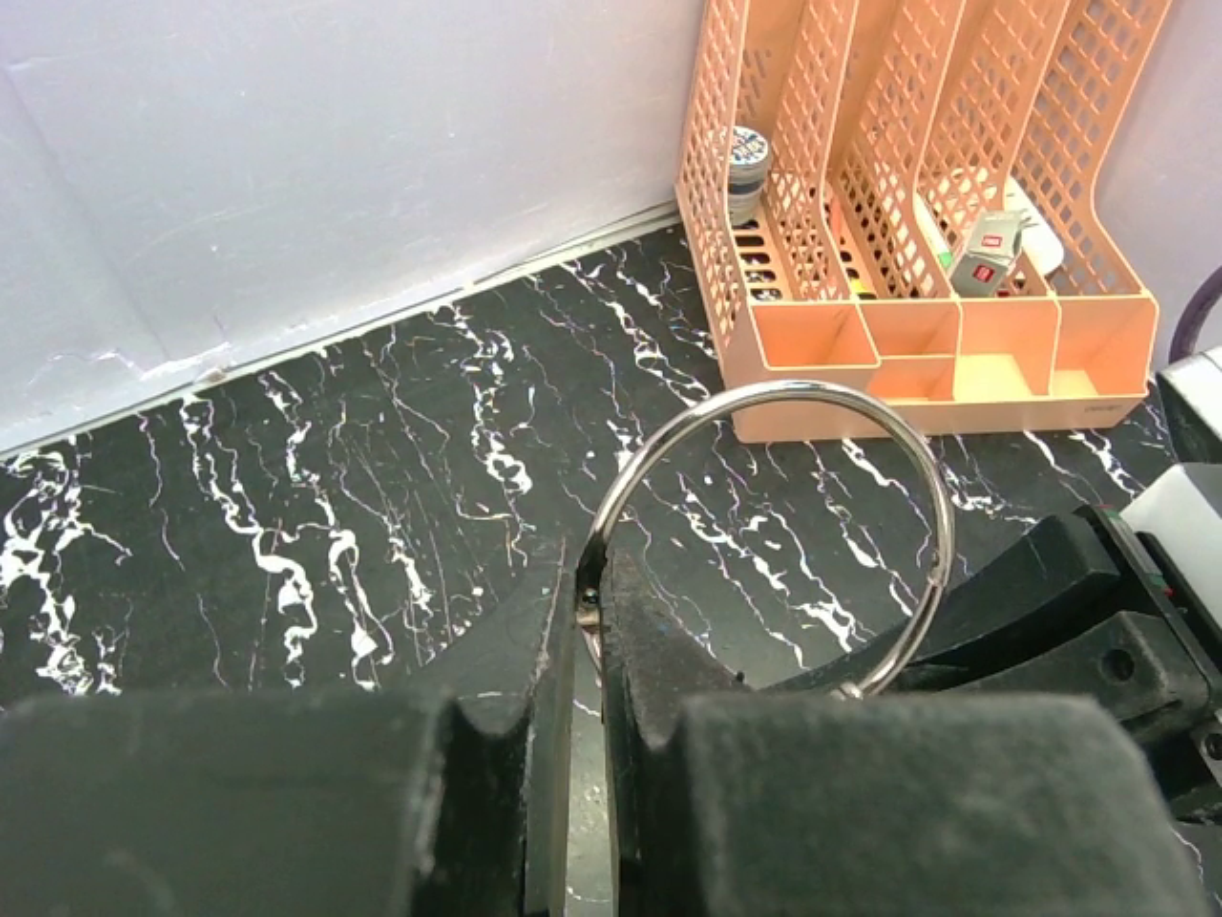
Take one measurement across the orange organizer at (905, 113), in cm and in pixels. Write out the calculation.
Actual span ≈ 35.3 cm
Edges: (682, 216), (1096, 216)
Span in the image = 1096 - 682 = 414 px
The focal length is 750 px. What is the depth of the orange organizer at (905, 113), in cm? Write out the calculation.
Depth = focal length × actual span / span in the image = 750 × 35.3 / 414 = 63.9 cm
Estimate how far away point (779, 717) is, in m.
0.033
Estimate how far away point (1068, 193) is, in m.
0.651
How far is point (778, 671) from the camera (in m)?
0.485
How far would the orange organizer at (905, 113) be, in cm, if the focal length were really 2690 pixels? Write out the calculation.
Depth = focal length × actual span / span in the image = 2690 × 35.3 / 414 = 229.4 cm
